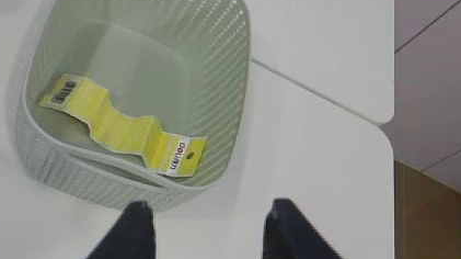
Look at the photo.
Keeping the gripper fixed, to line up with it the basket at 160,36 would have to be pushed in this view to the right.
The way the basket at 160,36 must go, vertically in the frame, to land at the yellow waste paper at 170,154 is down.
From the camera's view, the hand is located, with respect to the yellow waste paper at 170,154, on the right.
